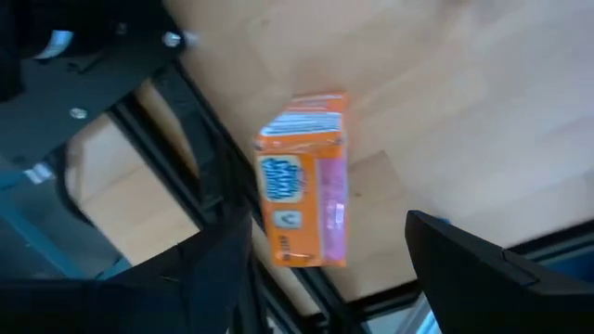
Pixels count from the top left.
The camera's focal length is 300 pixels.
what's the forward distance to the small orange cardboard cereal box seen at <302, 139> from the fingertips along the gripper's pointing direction Roughly 1.2 inches ahead of the tips.
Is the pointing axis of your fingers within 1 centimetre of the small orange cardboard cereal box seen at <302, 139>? No
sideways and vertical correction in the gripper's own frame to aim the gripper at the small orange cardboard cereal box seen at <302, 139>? You'd move 0.4 inches to the left and 0.9 inches up.
